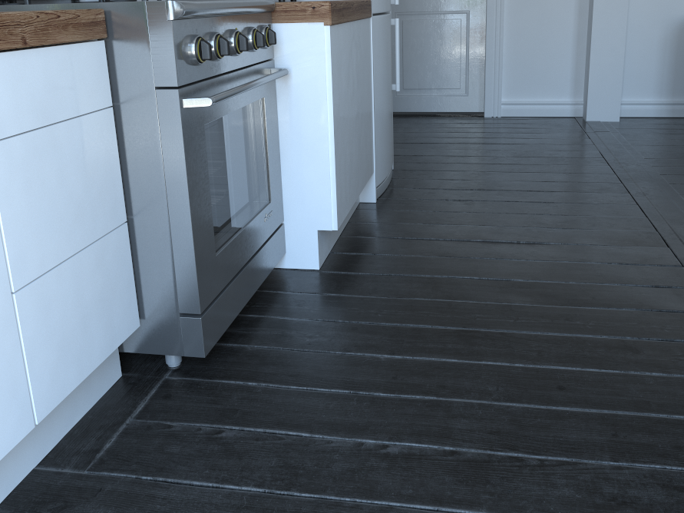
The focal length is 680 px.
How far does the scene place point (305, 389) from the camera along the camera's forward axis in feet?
5.40

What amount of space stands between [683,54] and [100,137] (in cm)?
440

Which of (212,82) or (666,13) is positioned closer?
(212,82)

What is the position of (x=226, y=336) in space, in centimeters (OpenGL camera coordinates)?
(-32, -22, -190)

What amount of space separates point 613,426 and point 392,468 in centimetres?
48

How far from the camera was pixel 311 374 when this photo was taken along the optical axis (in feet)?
5.57

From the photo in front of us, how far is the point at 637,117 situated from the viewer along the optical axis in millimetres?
4734

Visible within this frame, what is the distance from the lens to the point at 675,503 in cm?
124

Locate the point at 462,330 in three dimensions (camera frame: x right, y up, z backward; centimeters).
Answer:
(33, -20, -187)

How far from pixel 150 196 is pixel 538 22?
392cm

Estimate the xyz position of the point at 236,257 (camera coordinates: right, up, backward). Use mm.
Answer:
(-285, -2, -1842)

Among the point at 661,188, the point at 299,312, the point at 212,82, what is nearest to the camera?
the point at 212,82

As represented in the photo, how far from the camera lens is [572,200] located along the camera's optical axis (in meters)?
2.95

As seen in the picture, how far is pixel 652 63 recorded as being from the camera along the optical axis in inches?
181

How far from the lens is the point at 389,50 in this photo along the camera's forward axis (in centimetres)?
310

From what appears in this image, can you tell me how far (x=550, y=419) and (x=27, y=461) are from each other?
3.51 ft

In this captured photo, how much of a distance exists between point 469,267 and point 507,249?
0.75 feet

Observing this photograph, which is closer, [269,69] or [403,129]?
[269,69]

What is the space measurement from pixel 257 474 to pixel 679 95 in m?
4.44

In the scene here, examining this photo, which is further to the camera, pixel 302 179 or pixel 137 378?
pixel 302 179

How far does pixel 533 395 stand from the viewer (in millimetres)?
1578

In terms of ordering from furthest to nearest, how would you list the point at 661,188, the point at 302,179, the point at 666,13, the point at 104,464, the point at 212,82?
the point at 666,13 > the point at 661,188 > the point at 302,179 > the point at 212,82 > the point at 104,464

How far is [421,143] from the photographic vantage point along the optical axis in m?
4.17
